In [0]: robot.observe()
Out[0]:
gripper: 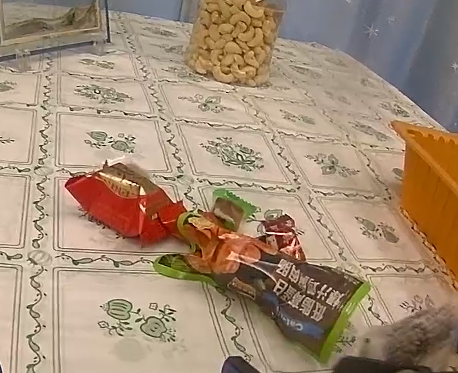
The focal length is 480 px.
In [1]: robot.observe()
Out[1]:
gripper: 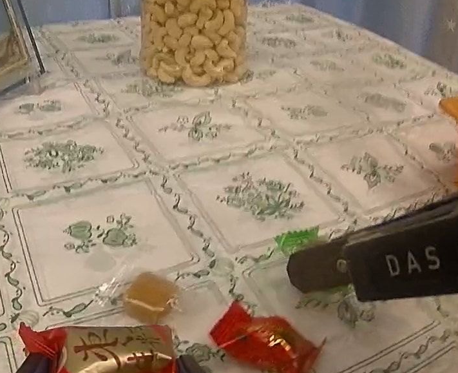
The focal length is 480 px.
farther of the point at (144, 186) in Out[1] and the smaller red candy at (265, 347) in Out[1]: point at (144, 186) in Out[1]
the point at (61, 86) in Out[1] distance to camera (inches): 15.8
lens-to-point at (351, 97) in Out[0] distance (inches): 24.9
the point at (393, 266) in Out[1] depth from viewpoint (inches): 4.8
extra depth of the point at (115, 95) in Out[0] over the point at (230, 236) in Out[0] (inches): 6.7
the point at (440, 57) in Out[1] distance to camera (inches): 47.7
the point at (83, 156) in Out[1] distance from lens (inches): 12.1
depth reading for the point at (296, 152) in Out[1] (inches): 13.5
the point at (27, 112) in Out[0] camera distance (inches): 14.3
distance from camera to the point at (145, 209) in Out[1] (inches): 10.7
